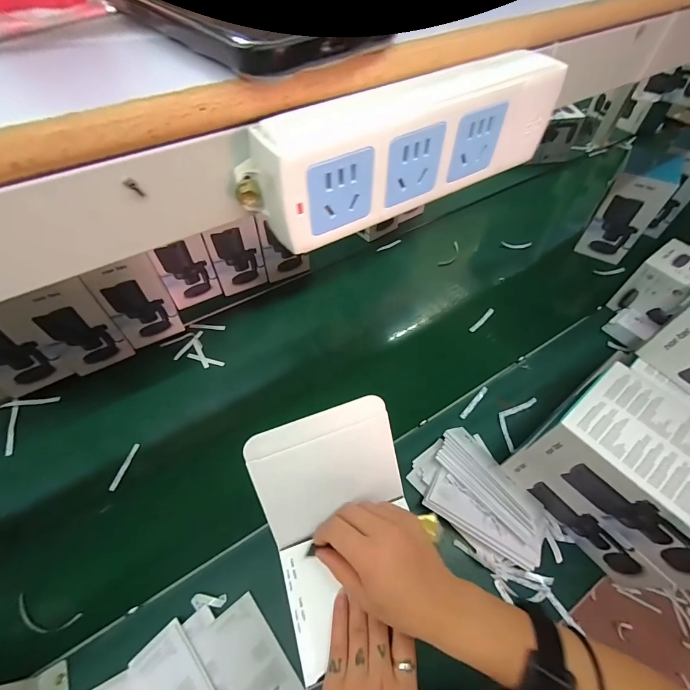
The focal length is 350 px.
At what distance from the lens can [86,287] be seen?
0.648 m

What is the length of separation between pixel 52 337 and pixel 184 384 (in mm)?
254

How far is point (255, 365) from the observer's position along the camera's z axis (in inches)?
30.57

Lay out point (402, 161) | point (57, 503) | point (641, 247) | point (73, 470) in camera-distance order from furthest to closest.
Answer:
point (641, 247) > point (73, 470) > point (57, 503) > point (402, 161)

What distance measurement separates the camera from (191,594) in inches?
21.43

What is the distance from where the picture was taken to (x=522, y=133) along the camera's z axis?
0.197 m

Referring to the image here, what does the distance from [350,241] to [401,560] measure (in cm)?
85.8

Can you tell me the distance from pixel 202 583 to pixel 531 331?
1.223 metres

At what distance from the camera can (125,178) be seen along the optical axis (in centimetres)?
13.6

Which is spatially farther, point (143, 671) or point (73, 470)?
point (73, 470)

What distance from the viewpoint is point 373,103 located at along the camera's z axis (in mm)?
153

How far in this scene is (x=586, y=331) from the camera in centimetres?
85.2

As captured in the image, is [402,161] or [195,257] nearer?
[402,161]

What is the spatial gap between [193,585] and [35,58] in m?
0.649

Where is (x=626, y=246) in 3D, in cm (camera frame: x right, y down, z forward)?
(73.6, -25.7, 92.2)

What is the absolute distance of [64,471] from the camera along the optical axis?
27.50 inches

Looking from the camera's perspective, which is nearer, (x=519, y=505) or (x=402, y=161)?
(x=402, y=161)

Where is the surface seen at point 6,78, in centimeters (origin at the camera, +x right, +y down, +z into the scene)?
(-15.4, -12.1, 16.0)

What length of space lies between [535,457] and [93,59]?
63.4cm

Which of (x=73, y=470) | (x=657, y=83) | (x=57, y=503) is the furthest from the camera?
(x=657, y=83)

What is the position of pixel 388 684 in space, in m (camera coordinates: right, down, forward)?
(0.037, 0.289, 0.300)

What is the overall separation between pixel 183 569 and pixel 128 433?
31.2cm

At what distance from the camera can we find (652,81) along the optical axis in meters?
1.229
